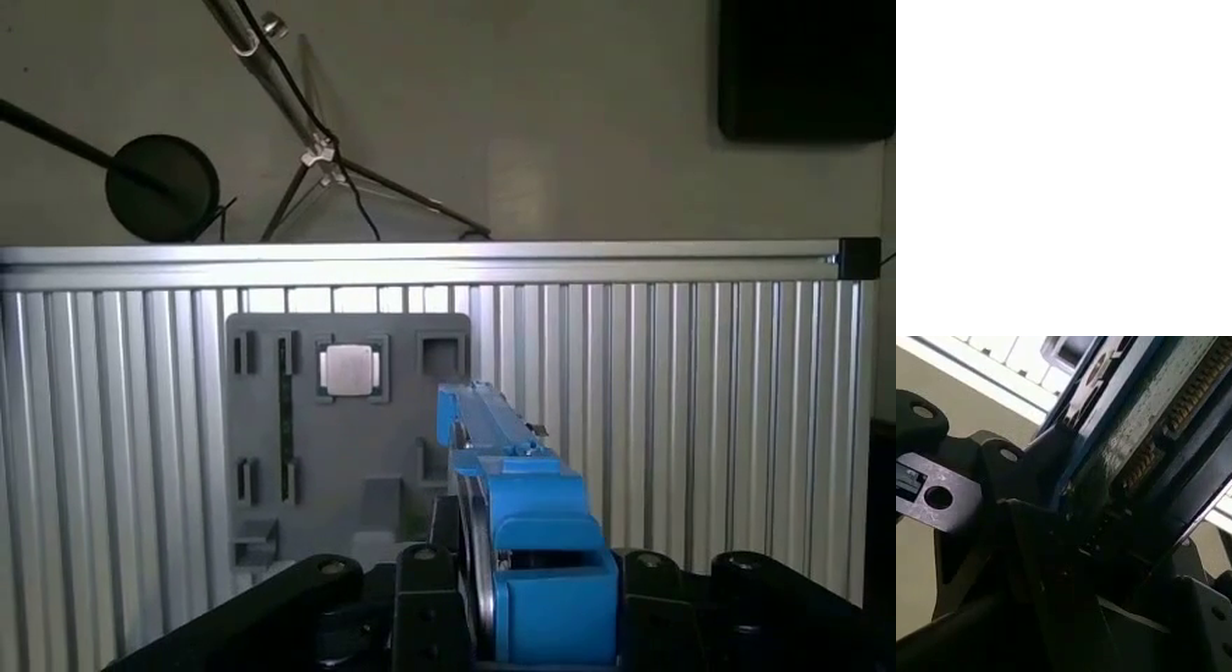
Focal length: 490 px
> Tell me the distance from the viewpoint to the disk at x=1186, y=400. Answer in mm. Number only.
105
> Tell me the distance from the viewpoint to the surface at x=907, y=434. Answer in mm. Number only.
102
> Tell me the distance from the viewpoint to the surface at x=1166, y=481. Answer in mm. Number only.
111
